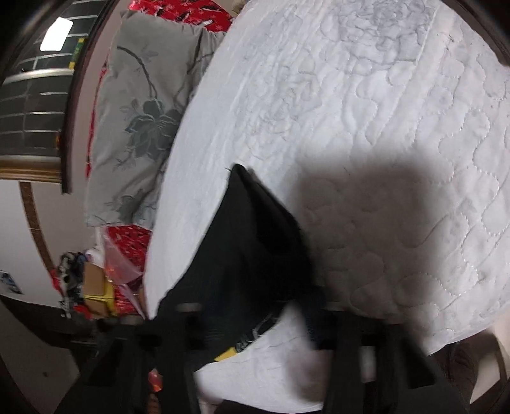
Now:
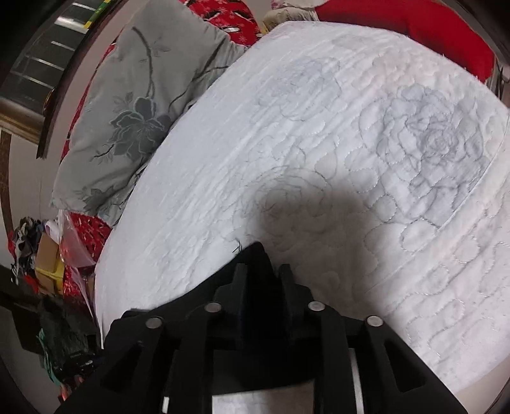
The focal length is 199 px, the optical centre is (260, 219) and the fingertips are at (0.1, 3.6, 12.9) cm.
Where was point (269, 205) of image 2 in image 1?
[273, 114]
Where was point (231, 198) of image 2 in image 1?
[241, 127]
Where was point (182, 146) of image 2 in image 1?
[194, 123]
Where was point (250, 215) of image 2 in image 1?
[260, 129]
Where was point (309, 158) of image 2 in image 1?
[292, 67]
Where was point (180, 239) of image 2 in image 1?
[207, 188]
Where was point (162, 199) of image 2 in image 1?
[187, 170]
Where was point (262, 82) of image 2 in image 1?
[244, 45]
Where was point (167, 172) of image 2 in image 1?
[186, 149]
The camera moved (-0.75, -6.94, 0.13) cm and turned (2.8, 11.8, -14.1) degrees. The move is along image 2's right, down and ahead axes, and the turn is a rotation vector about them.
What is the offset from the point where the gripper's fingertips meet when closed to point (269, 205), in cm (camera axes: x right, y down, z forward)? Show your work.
In image 1: (273, 114)
Lens distortion: too large to triangulate
Depth by eye ≈ 15.4 cm
Right of the camera = (x − centre x) × depth ÷ focal length = (269 − 260) × 15.4 ÷ 199 = 0.7 cm
Down from the camera = (y − centre y) × depth ÷ focal length = (205 − 219) × 15.4 ÷ 199 = -1.1 cm
Offset = (right, down, depth) − fingertips = (0.7, -1.1, 15.4) − (0.1, 3.6, 12.9) = (0.6, -4.7, 2.5) cm
Would closing now pinch that exact spot? no
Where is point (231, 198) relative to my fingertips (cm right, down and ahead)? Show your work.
In image 1: (241, 127)
Lens distortion: too large to triangulate
Depth by eye ≈ 18.2 cm
Right of the camera = (x − centre x) × depth ÷ focal length = (231 − 260) × 18.2 ÷ 199 = -2.7 cm
Down from the camera = (y − centre y) × depth ÷ focal length = (198 − 219) × 18.2 ÷ 199 = -1.9 cm
Offset = (right, down, depth) − fingertips = (-2.7, -1.9, 18.2) − (0.1, 3.6, 12.9) = (-2.8, -5.5, 5.3) cm
Would closing now pinch that exact spot? no
